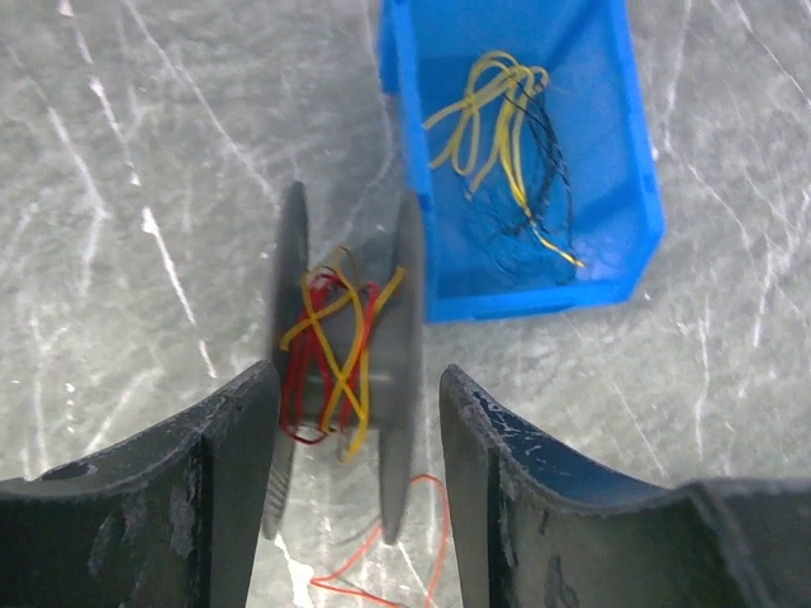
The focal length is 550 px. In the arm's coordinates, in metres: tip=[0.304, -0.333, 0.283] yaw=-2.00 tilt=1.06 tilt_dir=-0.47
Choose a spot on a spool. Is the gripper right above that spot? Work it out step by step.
Spool: at (395, 367)
Where the gripper would land: (347, 384)
Offset right in the picture ~ 0.024 m
Offset up in the picture ~ 0.009 m
Picture right, in the arm's axes = (cos(yaw), sin(yaw)) = (cos(-2.00), sin(-2.00)) = (-0.416, -0.909)
Picture up, in the arm's axes = (-sin(yaw), cos(yaw)) = (0.909, -0.416)
Move = offset right * picture right + offset up * picture up = 0.024 * (-0.416, -0.909) + 0.009 * (0.909, -0.416) = (-0.002, -0.026) m
New position = tip + move = (0.304, -0.333) + (-0.002, -0.026) = (0.302, -0.359) m
Distance to move = sqrt((-0.002)**2 + (-0.026)**2) = 0.026 m
Lined up (within 0.02 m)? 0.026 >= 0.02, so no
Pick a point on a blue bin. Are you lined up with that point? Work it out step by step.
Blue bin: at (563, 34)
Where the gripper would land: (347, 384)
Offset right in the picture ~ 0.159 m
Offset up in the picture ~ 0.270 m
Picture right, in the arm's axes = (cos(yaw), sin(yaw)) = (cos(-2.00), sin(-2.00)) = (-0.416, -0.909)
Picture up, in the arm's axes = (-sin(yaw), cos(yaw)) = (0.909, -0.416)
Move = offset right * picture right + offset up * picture up = 0.159 * (-0.416, -0.909) + 0.270 * (0.909, -0.416) = (0.179, -0.257) m
New position = tip + move = (0.304, -0.333) + (0.179, -0.257) = (0.483, -0.590) m
Distance to move = sqrt(0.179**2 + (-0.257)**2) = 0.313 m
Lined up (within 0.02 m)? 0.313 >= 0.02, so no
